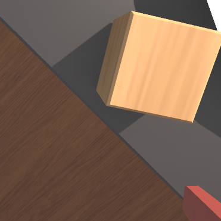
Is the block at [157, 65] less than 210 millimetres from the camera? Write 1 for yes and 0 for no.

1

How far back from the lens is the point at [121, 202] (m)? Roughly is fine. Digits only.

1.04

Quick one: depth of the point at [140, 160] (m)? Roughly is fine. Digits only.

1.00

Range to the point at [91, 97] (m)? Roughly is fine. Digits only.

0.15

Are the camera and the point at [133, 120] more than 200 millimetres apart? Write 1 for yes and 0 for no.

0

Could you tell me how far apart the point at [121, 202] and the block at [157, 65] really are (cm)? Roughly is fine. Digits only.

102

